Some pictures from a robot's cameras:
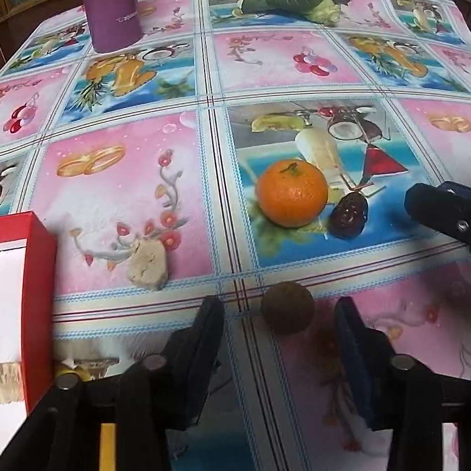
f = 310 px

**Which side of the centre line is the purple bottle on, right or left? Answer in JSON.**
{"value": "left"}

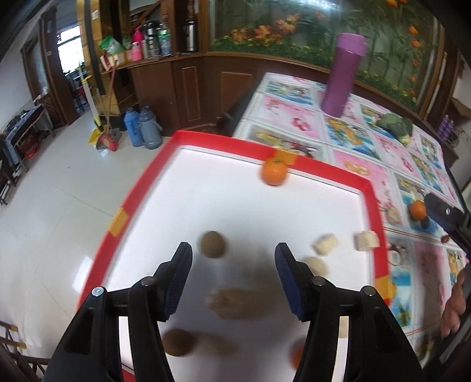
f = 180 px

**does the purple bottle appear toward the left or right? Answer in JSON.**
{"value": "right"}

